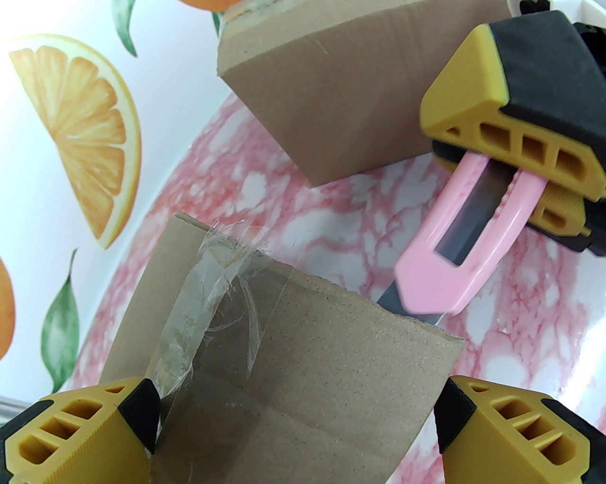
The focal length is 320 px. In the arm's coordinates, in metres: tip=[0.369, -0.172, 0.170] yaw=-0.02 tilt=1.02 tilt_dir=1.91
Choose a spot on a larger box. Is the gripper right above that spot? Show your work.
Larger box: pixel (340, 93)
Going straight down, the gripper lands at: (277, 390)
Gap right in the image ≈ 0.019 m
Gap up in the image ≈ 0.188 m
Image right, in the arm's axes = (cos(yaw), sin(yaw)) = (cos(-0.02), sin(-0.02)) = (1.000, -0.020)
Image up, in the arm's axes = (-sin(yaw), cos(yaw)) = (0.020, 1.000)
Move = gap right × image right + gap up × image up = 0.019 × (1.000, -0.020) + 0.188 × (0.020, 1.000) = (0.023, 0.188) m
Goal = tip + move = (0.369, -0.172) + (0.023, 0.188) = (0.392, 0.016) m
Length of the move = √(0.023² + 0.188²) = 0.189 m
Lined up (within 0.02 m)? 0.189 ≥ 0.02, so no
